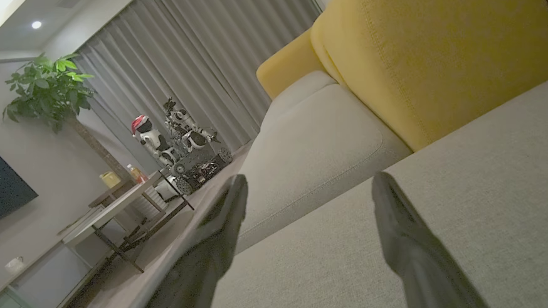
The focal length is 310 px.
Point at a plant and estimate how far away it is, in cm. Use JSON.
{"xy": [48, 86], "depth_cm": 288.3}
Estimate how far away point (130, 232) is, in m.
3.076
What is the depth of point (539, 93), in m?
0.417
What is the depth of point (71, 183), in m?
2.978
